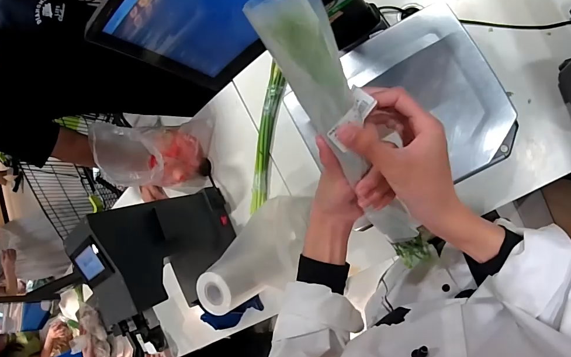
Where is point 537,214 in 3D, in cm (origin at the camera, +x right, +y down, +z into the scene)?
(103.0, 10.8, 121.7)

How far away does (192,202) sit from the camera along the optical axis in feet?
2.863

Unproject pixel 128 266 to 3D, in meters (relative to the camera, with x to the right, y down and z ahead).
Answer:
(-0.317, 0.159, 0.651)

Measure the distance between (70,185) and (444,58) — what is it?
186.5cm

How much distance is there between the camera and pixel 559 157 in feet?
1.876

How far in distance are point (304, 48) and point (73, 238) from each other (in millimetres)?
644

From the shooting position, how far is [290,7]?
24.1 cm

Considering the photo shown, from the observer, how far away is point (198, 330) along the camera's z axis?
1020 millimetres

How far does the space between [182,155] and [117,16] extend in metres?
0.577

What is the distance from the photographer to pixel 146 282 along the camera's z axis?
66.7 centimetres

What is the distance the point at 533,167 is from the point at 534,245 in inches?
16.94

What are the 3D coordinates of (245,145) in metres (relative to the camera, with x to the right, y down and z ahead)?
(-0.103, -0.085, 0.913)

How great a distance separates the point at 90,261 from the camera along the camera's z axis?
643mm

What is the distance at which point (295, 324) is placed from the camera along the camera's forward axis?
398mm

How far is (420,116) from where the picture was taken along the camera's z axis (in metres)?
0.304

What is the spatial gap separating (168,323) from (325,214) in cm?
93.9

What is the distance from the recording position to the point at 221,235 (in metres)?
0.929
